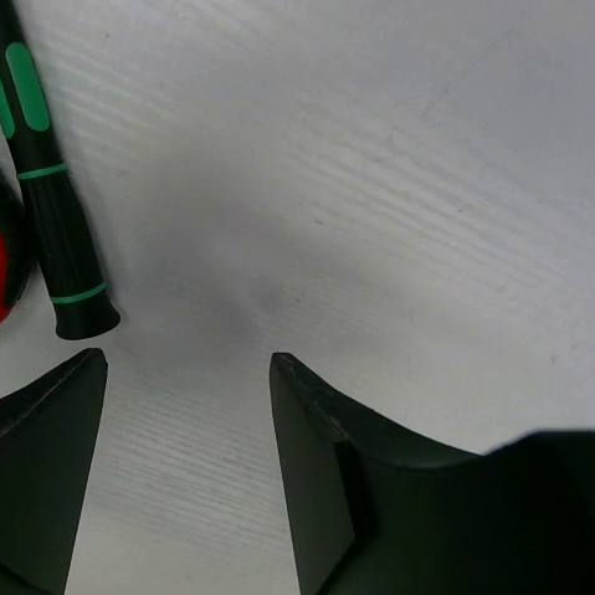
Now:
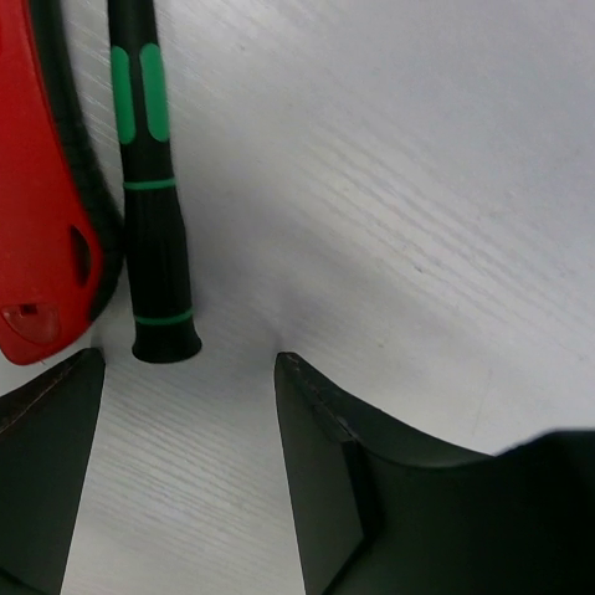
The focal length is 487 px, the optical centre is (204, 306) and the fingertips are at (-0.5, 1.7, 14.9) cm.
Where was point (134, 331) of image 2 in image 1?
[54, 312]
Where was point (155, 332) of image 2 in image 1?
[71, 309]
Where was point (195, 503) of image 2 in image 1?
[153, 475]
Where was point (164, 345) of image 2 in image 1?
[81, 321]
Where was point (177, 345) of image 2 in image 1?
[93, 320]
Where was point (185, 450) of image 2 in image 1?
[133, 423]
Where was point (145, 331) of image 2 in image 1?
[62, 309]
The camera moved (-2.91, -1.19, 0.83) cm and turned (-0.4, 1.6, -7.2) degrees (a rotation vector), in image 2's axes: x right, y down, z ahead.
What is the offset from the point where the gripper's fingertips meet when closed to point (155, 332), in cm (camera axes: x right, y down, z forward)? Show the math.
Match in image 1: (71, 309)
Lens distortion: small
With the camera's turn undone = (71, 309) rotated by (0.4, -1.6, 7.2) degrees = (57, 288)
Parallax in x = 57 − 155 = -98 px
Pixels from centre = 57 − 204 = -147 px
Depth = (focal length × move right − pixels from centre × move ahead) ÷ parallax = (487 × (-2.91) − (-147) × 0.83) ÷ (-98) = (-1417.17 − (-122.01)) ÷ (-98) = -1295.16 ÷ (-98) = 13.2 cm
Right of the camera = (x − centre x) × depth ÷ focal length = (155 − 204) × 13.2 ÷ 487 = -1.3 cm
Down from the camera = (y − centre y) × depth ÷ focal length = (332 − 306) × 13.2 ÷ 487 = 0.7 cm
Offset = (right, down, depth) − fingertips = (-1.3, 0.7, 13.2) − (-0.5, 1.7, 14.9) = (-0.8, -1.0, -1.7) cm
Is that point where the fingertips would close? no
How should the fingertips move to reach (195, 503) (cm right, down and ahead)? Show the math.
Match in image 1: (153, 475)
Lens distortion: small
With the camera's turn undone = (153, 475) rotated by (0.4, -1.6, 7.2) degrees = (119, 463)
Parallax in x = 119 − 195 = -76 px
Pixels from centre = 119 − 204 = -85 px
Depth = (focal length × move right − pixels from centre × move ahead) ÷ parallax = (487 × (-2.91) − (-85) × 0.83) ÷ (-76) = (-1417.17 − (-70.55)) ÷ (-76) = -1346.62 ÷ (-76) = 17.7 cm
Right of the camera = (x − centre x) × depth ÷ focal length = (195 − 204) × 17.7 ÷ 487 = -0.3 cm
Down from the camera = (y − centre y) × depth ÷ focal length = (503 − 306) × 17.7 ÷ 487 = 7.2 cm
Offset = (right, down, depth) − fingertips = (-0.3, 7.2, 17.7) − (-0.5, 1.7, 14.9) = (0.2, 5.5, 2.8) cm
Is that point where the fingertips would close? no
